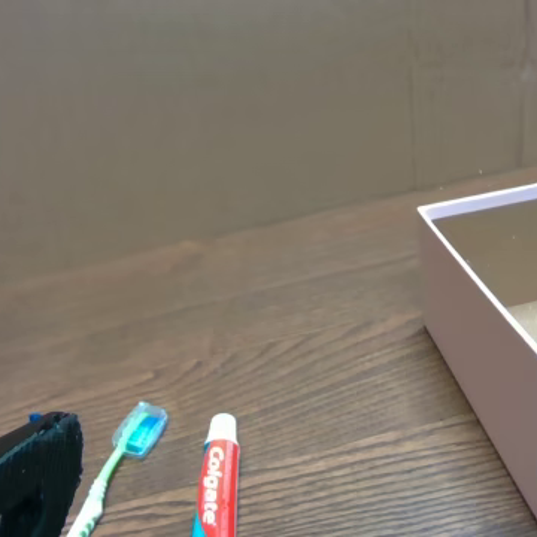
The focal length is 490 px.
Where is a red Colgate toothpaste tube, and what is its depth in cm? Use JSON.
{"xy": [217, 472], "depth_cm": 27.6}
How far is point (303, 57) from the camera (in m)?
0.531
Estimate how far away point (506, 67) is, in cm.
57.5
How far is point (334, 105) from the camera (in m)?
0.562
